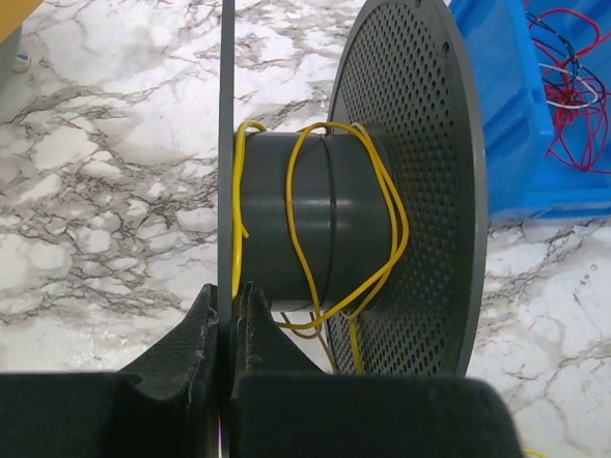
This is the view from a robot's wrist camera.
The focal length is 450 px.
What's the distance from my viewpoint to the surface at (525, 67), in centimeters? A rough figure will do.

35 cm

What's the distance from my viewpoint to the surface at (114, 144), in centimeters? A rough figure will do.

40 cm

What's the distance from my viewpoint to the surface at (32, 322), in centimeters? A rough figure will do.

35 cm

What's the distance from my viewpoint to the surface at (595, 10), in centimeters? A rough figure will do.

45 cm

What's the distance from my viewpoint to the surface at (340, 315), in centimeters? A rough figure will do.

20 cm

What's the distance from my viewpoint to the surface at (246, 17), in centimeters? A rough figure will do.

46 cm

